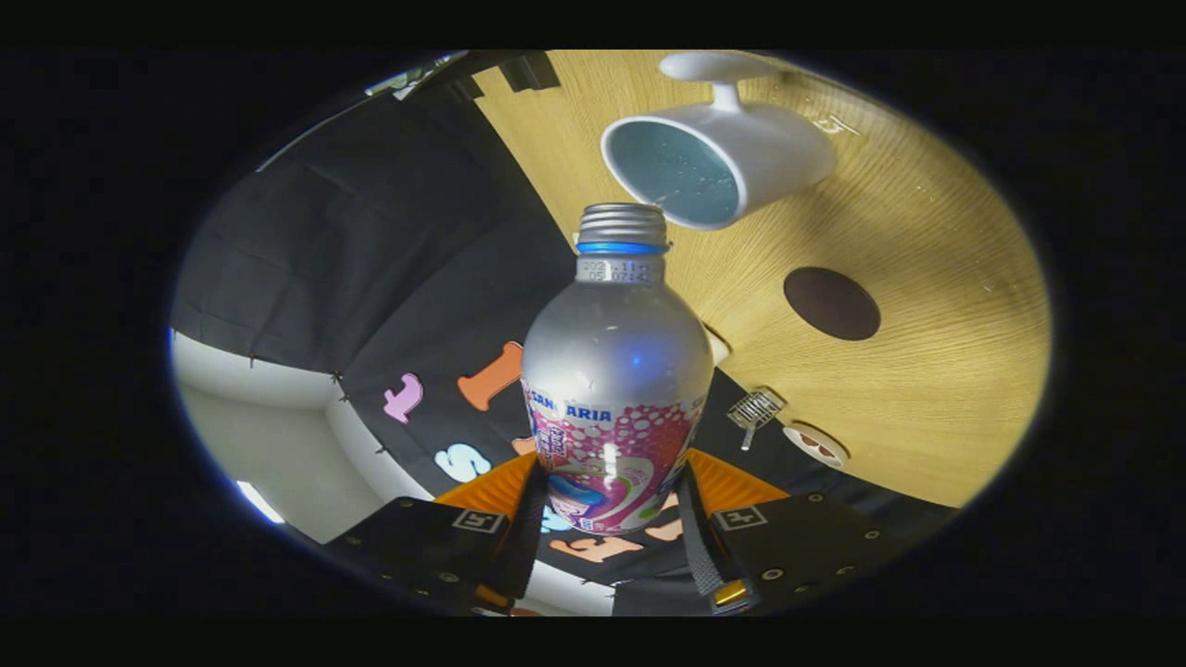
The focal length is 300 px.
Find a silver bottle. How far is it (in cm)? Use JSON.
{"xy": [615, 346], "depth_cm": 7.9}
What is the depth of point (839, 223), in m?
0.132
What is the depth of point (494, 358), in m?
0.849
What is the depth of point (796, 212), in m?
0.157
